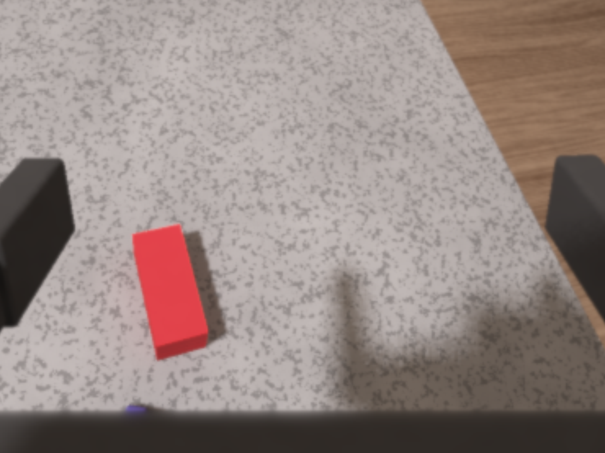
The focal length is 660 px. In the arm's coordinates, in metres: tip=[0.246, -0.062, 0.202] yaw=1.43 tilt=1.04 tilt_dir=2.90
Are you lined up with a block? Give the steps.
Block: pixel (169, 291)
Where the gripper would land if lowered vertically: (224, 438)
Gap right in the image ≈ -0.035 m
Gap up in the image ≈ 0.066 m
Image right, in the arm's axes = (cos(yaw), sin(yaw)) = (cos(1.43), sin(1.43)) = (0.140, 0.990)
Image up, in the arm's axes = (-sin(yaw), cos(yaw)) = (-0.990, 0.140)
Move = gap right * image right + gap up * image up = -0.035 * (0.140, 0.990) + 0.066 * (-0.990, 0.140) = (-0.070, -0.025) m
New position = tip + move = (0.246, -0.062) + (-0.070, -0.025) = (0.176, -0.087) m
Length of the move = sqrt((-0.070)^2 + (-0.025)^2) = 0.074 m
Lined up (within 0.02 m)? 0.074 >= 0.02, so no
